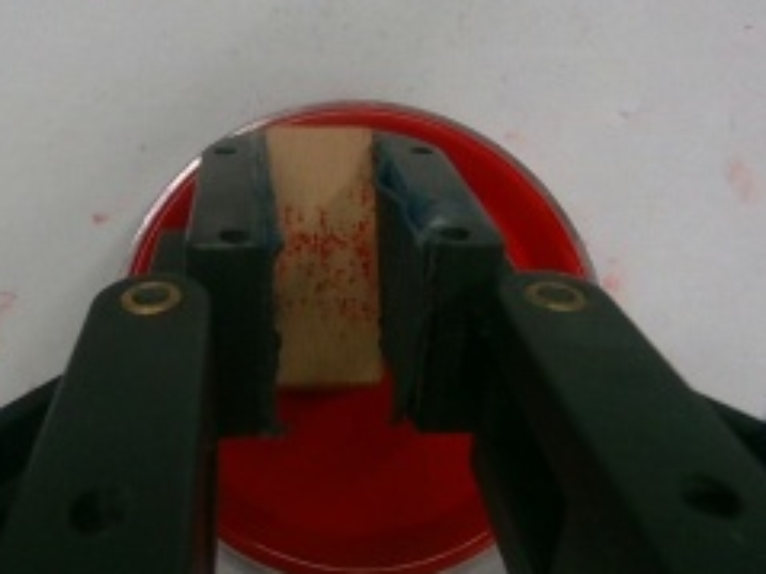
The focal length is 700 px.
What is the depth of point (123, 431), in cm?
6.0
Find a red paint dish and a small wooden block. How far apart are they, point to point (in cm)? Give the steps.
Red paint dish: at (350, 508), depth ≈ 10.5 cm
Small wooden block: at (344, 341), depth ≈ 10.0 cm
Difference in the image plane ≈ 2.6 cm
Depth difference = 10.5 − 10.0 = 0.5 cm
Total distance = √(difference in the image plane² + depth difference²) = √(2.6² + 0.5²) = 2.6 cm
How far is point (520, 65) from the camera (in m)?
0.13
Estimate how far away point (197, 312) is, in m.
0.08
